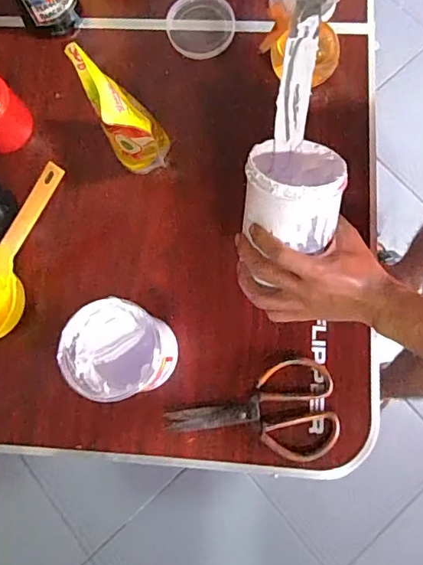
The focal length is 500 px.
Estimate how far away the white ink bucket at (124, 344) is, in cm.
55.3
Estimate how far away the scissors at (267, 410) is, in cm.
60.0
